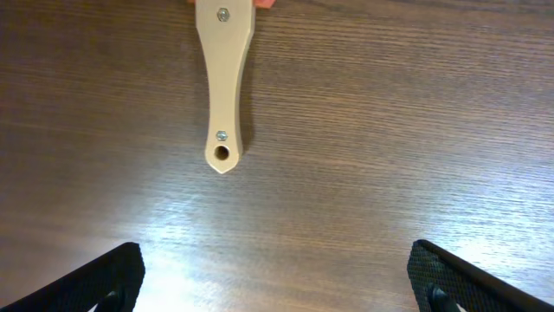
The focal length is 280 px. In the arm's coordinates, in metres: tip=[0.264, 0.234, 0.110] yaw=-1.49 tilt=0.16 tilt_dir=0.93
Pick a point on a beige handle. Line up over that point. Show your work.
Beige handle: at (226, 16)
Going straight down, the gripper lands at: (297, 146)
Error right in the picture ~ -0.042 m
Error up in the picture ~ 0.086 m
Picture right, in the arm's axes = (cos(yaw), sin(yaw)) = (cos(-1.49), sin(-1.49)) = (0.081, -0.997)
Picture up, in the arm's axes = (-sin(yaw), cos(yaw)) = (0.997, 0.081)
Move = error right * picture right + error up * picture up = -0.042 * (0.081, -0.997) + 0.086 * (0.997, 0.081) = (0.082, 0.049) m
New position = tip + move = (0.264, 0.234) + (0.082, 0.049) = (0.346, 0.283) m
Length of the move = sqrt(0.082**2 + 0.049**2) = 0.096 m
Lined up to begin with (within 0.02 m)? 0.096 >= 0.02, so no
